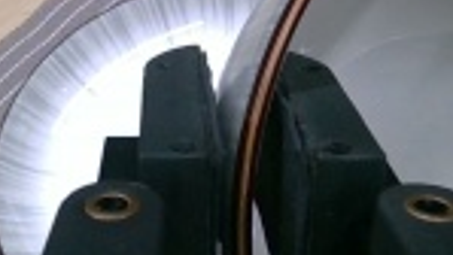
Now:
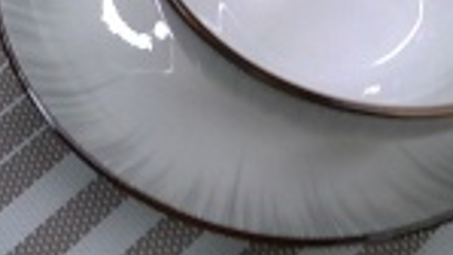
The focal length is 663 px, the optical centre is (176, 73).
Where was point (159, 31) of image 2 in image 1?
hidden
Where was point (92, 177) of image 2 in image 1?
out of view
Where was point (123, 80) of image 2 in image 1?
out of view
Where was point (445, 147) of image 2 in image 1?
out of view
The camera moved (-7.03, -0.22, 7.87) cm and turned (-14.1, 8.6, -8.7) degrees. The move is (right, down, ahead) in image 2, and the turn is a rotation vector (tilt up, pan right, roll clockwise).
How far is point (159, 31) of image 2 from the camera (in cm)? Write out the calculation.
In image 1: hidden, so can't triangulate
Depth by eye ≈ 21.0 cm
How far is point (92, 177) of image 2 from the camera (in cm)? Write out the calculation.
In image 1: out of view, so can't triangulate
Depth by eye ≈ 20.0 cm
